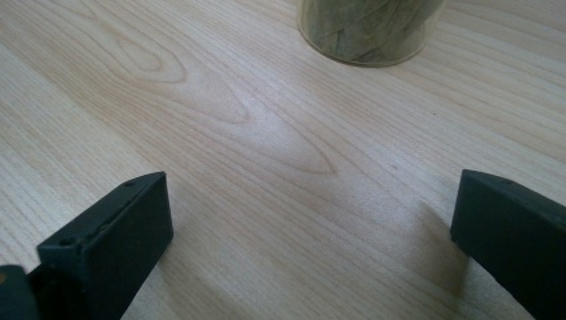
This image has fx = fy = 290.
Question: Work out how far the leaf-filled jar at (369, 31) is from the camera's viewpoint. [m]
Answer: 0.115

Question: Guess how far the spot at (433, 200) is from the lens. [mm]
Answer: 100

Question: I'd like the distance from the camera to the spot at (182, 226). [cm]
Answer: 9.7

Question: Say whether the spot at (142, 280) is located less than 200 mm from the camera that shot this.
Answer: yes

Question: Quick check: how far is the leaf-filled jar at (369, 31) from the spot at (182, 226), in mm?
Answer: 102

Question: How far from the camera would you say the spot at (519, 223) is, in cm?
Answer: 6.3

